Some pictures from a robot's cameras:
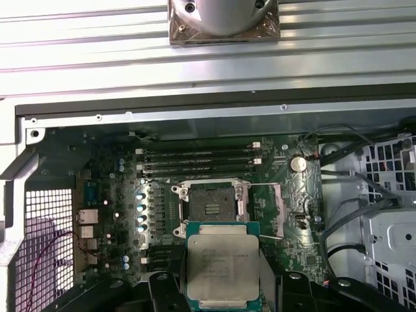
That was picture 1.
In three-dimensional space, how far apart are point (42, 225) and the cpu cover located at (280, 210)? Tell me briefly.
26.5 centimetres
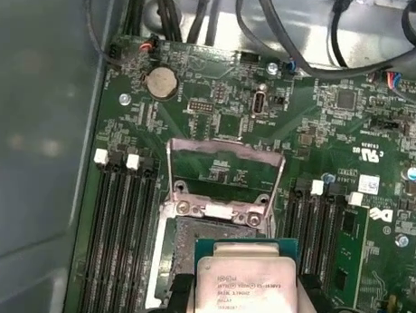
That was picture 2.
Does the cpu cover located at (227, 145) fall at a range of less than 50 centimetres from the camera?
yes
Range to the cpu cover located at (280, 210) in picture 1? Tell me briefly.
About 32.7 centimetres from the camera.
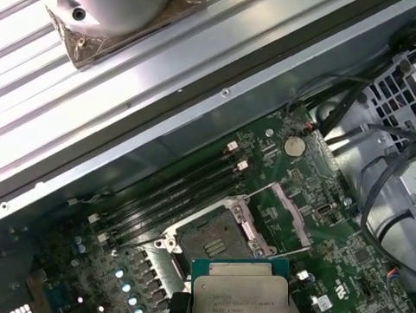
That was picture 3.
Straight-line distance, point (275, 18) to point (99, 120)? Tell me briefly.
About 21.7 centimetres.
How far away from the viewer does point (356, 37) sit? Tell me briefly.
Estimated at 20.1 centimetres.
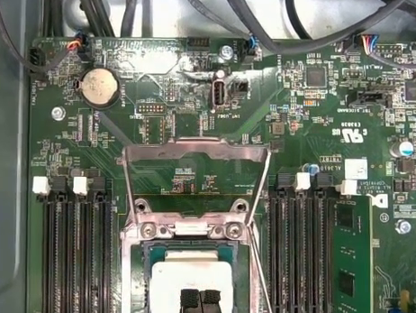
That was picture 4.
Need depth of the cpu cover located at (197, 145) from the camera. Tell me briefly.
About 20.0 centimetres from the camera.
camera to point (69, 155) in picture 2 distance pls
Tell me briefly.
Roughly 21.7 centimetres from the viewpoint.
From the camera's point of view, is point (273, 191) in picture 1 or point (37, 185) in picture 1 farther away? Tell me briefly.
Point (273, 191) in picture 1, I'd say.
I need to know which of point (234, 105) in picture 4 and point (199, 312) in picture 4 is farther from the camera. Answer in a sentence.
Point (234, 105) in picture 4 lies farther out.
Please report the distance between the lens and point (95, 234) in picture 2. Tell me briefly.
Looks like 23.8 centimetres.
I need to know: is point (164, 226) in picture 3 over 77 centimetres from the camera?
no
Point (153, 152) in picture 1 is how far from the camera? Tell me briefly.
33.6 centimetres.
